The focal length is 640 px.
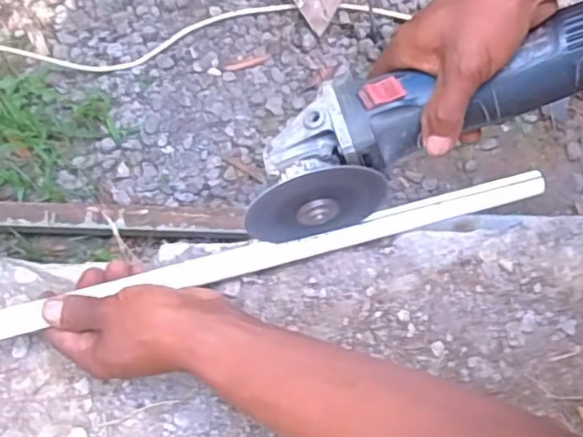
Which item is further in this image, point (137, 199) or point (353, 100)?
point (137, 199)

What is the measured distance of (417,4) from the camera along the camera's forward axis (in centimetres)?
113.6

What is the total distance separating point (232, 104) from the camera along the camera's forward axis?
1088mm

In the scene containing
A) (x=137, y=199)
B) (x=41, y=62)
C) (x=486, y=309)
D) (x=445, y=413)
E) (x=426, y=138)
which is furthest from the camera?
(x=41, y=62)

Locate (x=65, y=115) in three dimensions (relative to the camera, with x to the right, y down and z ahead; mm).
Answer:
(-375, -171, 1079)

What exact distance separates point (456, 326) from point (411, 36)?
0.211 m

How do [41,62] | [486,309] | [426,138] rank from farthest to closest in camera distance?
[41,62] → [486,309] → [426,138]

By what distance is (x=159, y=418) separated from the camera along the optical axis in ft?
1.547

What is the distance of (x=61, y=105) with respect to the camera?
42.75 inches

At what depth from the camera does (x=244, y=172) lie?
3.434ft

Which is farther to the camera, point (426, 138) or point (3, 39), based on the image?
point (3, 39)

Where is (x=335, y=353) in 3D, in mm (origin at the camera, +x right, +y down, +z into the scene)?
(26, 79, 372)

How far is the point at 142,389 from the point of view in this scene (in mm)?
477

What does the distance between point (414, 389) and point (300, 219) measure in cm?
14.7

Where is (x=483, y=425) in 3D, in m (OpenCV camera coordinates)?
(0.093, 0.100, 0.307)

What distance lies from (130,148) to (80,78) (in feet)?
0.551

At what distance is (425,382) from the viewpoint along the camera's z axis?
0.338 metres

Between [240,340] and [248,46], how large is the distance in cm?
82.6

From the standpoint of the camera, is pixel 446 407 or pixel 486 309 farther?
pixel 486 309

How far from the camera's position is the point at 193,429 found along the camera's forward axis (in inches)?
18.38

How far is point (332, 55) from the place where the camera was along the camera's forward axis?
1110 mm

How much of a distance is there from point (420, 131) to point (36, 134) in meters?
0.820

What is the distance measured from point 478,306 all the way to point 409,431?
0.603 ft
